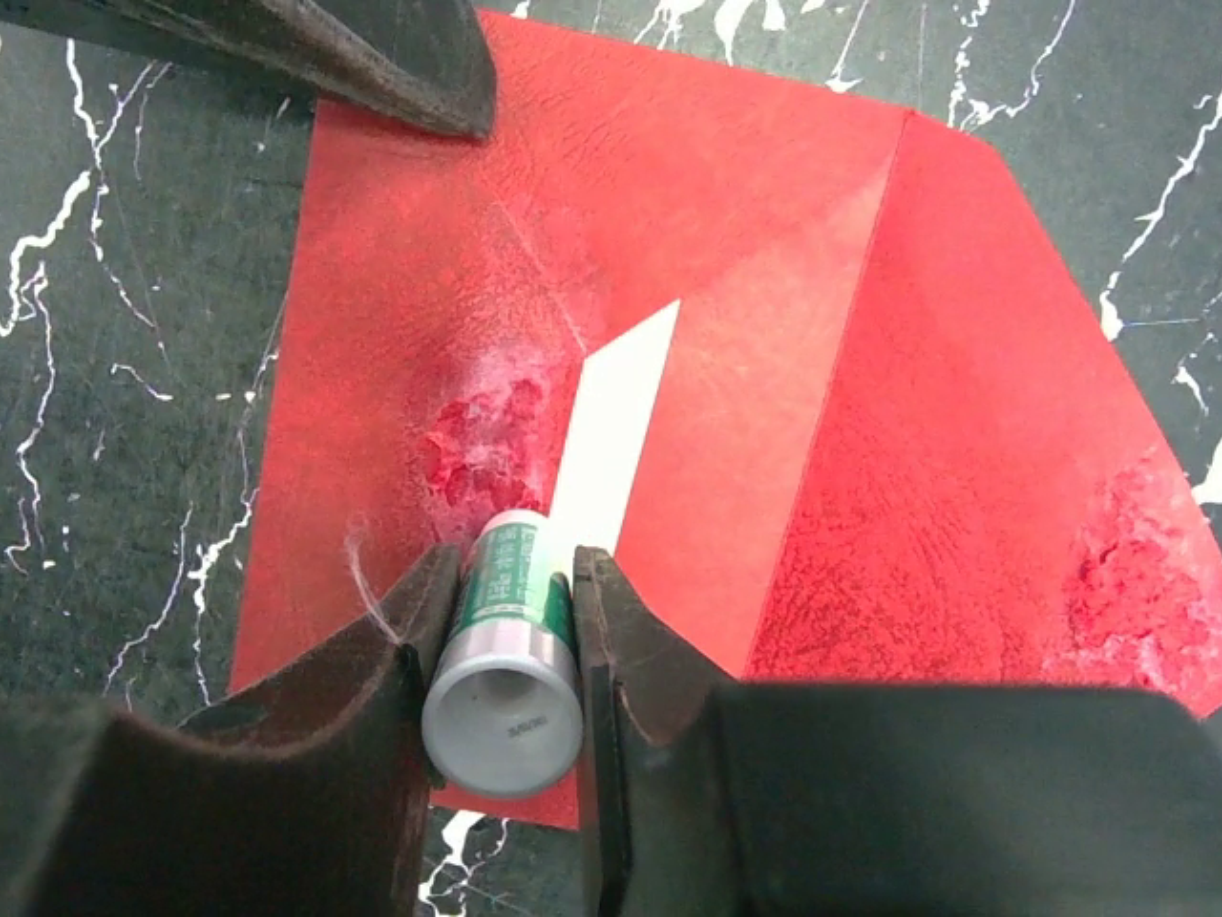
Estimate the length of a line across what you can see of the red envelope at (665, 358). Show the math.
Real span ≈ 16.1 cm
Endpoints: (280, 348), (1126, 371)
Span in pixels = √((1126 - 280)² + (371 - 348)²) = 846 px
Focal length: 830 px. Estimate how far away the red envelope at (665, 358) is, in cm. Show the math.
Depth = focal length · real span / span in pixels = 830 · 16.1 / 846 = 15.8 cm
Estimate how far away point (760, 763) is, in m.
0.036
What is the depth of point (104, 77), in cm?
15.5
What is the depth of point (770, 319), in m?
0.163
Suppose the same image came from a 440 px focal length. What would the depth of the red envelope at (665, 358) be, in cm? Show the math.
Depth = focal length · real span / span in pixels = 440 · 16.1 / 846 = 8.4 cm
